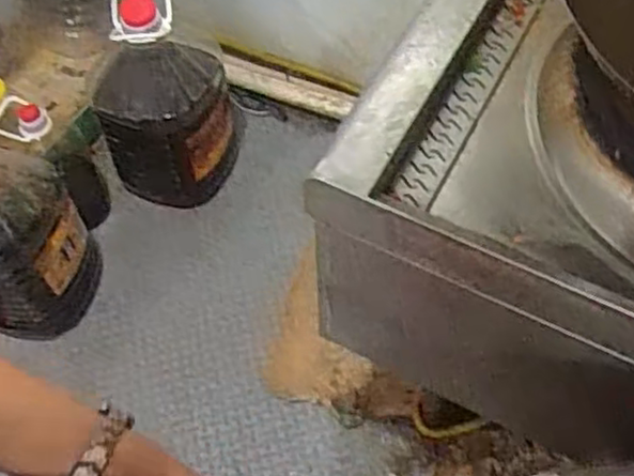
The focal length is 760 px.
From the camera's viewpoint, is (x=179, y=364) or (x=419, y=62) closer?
(x=419, y=62)

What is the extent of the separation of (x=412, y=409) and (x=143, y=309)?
0.616 m

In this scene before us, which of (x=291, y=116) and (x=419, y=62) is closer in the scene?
(x=419, y=62)

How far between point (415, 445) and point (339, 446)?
0.500ft

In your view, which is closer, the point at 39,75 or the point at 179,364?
the point at 179,364

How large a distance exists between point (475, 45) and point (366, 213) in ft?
1.026

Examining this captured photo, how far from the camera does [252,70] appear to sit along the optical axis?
1.965 metres

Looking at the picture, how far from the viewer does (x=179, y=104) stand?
1.490 metres

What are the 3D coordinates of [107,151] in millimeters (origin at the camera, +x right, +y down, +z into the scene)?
(-463, -192, 1681)

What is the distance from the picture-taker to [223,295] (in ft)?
5.608

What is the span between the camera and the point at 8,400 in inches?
19.15

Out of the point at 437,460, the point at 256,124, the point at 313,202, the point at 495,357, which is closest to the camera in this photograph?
the point at 313,202

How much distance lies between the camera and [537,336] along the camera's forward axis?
0.867m

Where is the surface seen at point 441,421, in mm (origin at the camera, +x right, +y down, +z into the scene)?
(233, 346, 1449)

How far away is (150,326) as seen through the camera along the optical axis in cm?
165.2

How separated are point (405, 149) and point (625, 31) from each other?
300 mm

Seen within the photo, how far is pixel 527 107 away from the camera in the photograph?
37.59 inches

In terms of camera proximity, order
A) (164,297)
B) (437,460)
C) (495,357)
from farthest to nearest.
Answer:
1. (164,297)
2. (437,460)
3. (495,357)

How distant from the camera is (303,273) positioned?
172.6 centimetres

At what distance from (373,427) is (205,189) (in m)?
0.692

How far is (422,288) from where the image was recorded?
0.900 meters

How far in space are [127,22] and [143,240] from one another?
0.511 metres

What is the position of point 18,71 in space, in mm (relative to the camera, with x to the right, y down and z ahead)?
(-706, -395, 1795)
